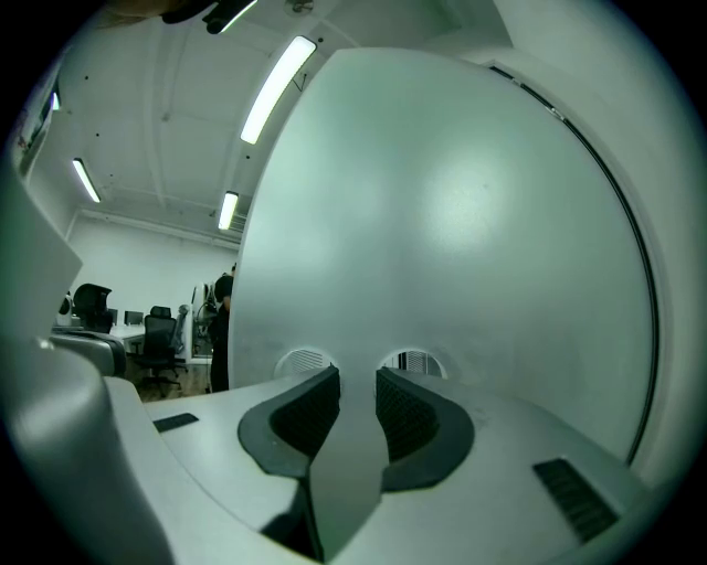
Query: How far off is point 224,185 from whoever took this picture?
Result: roughly 245.3 centimeters
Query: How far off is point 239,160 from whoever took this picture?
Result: roughly 206.7 centimeters
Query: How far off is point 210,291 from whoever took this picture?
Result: roughly 136.7 centimeters
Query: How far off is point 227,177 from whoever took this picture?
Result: roughly 228.1 centimeters
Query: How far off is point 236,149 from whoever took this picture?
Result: roughly 184.6 centimeters
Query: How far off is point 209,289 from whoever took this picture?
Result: roughly 136.7 centimeters
